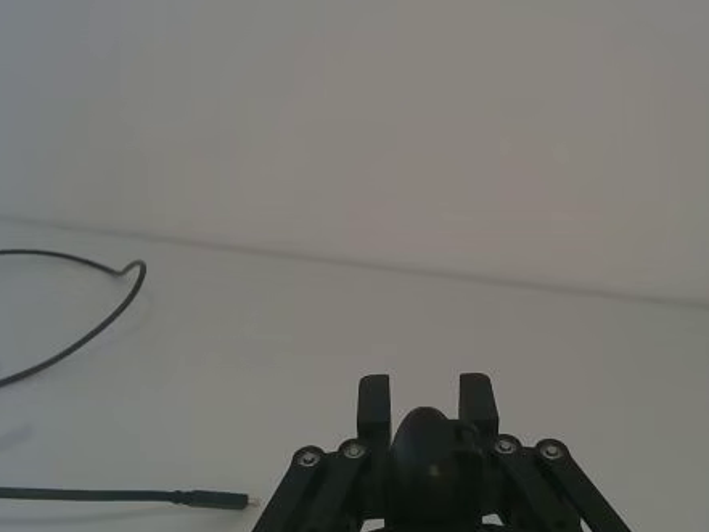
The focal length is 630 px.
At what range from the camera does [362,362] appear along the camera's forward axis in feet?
1.337

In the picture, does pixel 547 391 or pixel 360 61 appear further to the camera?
pixel 360 61

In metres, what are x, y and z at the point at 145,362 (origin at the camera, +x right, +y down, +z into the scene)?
(-0.132, 0.061, 0.410)

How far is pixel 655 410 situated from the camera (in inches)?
14.15

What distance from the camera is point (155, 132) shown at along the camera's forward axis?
1.955 feet

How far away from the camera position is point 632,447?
33.4 centimetres

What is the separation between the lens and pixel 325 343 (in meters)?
0.431

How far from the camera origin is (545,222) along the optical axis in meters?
0.535

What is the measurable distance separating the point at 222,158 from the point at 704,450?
45.5cm

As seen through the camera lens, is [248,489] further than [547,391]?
No

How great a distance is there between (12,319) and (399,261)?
1.008 feet

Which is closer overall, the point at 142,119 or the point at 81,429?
the point at 81,429

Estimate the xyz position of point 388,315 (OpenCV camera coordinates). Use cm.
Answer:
(2.5, 3.6, 46.1)

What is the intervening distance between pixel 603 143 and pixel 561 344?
0.581 feet

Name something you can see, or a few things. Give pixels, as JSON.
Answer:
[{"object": "data cable", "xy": [44, 497]}]

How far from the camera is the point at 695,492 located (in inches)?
12.04

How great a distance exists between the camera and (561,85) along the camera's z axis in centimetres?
48.3

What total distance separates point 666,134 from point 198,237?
42.3cm
